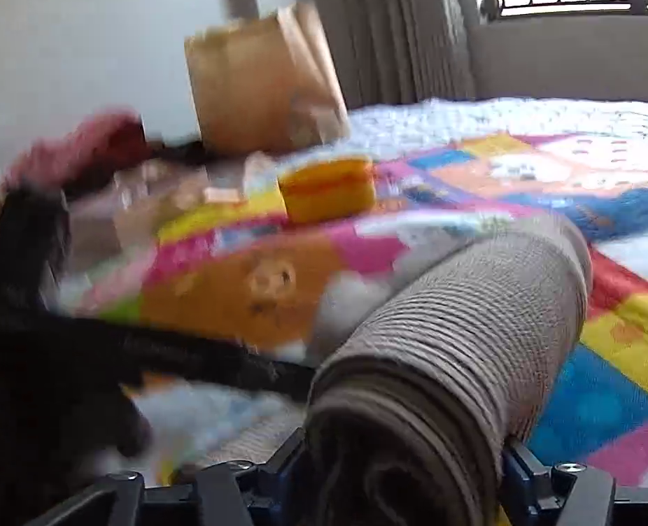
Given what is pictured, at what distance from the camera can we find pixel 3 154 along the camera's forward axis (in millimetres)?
1240

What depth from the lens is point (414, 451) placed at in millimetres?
102

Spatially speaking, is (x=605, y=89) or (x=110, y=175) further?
(x=605, y=89)

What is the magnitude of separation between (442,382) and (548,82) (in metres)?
2.242

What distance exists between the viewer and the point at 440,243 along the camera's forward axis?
447mm

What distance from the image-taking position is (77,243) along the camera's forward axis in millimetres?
836

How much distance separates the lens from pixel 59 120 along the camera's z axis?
54.16 inches

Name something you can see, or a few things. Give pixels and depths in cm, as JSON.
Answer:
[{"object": "paper bag", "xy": [264, 77], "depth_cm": 110.7}]

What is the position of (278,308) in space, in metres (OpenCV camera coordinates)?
(-0.036, 0.035, 0.413)

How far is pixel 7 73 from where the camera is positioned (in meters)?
1.223

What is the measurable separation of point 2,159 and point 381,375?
1.489m

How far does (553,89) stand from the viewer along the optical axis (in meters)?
1.987

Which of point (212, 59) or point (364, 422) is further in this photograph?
point (212, 59)

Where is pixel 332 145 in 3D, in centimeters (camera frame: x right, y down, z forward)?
(1.5, -26.3, 115.2)

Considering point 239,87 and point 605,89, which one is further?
point 605,89

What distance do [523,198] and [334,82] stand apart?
2.449ft

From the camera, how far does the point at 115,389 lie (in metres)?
0.231

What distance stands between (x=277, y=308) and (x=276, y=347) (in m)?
0.047
